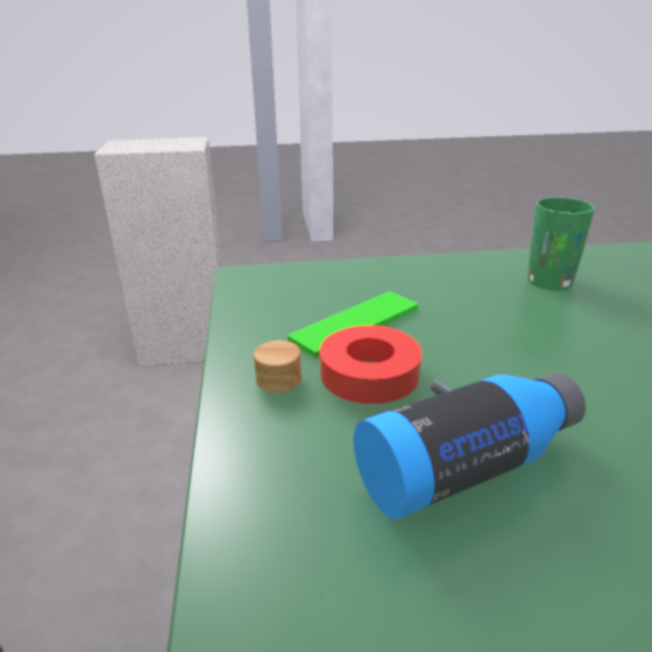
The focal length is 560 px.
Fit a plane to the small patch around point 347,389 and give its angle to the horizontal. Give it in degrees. 90
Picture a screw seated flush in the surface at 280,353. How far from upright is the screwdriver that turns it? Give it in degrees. 0
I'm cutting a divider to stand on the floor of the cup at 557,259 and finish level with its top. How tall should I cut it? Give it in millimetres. 68
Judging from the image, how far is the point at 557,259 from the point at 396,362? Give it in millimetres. 205
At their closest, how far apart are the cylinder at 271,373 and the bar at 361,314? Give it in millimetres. 20
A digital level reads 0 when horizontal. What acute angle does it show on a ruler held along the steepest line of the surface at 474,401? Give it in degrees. 6
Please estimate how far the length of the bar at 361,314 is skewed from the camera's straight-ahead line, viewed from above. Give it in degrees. 49
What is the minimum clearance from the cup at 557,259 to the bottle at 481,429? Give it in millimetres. 186
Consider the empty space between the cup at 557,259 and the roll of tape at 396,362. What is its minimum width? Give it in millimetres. 170
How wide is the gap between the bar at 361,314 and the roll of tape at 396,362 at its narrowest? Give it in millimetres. 6
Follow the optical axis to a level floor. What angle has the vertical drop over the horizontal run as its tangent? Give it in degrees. 29
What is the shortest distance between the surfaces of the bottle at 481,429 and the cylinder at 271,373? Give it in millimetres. 84
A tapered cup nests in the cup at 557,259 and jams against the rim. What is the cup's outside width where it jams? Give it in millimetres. 43
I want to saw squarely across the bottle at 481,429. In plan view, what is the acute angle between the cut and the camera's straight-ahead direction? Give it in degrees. 27
